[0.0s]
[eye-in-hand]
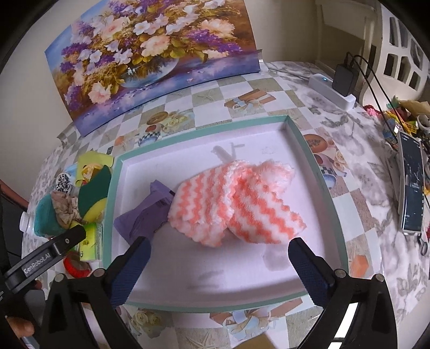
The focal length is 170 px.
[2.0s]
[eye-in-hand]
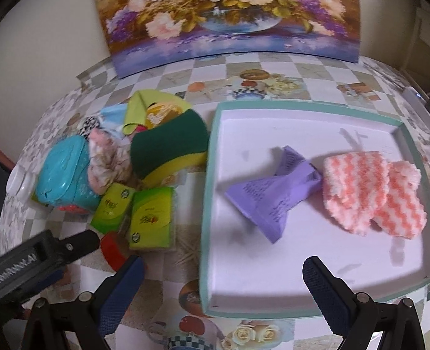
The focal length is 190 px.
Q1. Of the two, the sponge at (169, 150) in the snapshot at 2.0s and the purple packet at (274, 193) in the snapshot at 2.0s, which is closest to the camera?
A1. The purple packet.

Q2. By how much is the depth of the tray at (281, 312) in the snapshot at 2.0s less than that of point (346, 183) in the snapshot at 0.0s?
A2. 5.7 cm.

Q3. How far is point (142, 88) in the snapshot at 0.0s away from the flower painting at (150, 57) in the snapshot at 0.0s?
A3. 9.1 cm.

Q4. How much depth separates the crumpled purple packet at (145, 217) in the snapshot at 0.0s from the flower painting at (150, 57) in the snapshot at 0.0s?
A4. 10.6 cm.

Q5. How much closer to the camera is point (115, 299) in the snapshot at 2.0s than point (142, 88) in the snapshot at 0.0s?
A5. 28.3 cm.

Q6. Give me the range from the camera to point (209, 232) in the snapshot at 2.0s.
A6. 16.8 cm.

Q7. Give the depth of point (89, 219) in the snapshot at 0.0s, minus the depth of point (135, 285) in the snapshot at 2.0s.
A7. 14.8 cm.

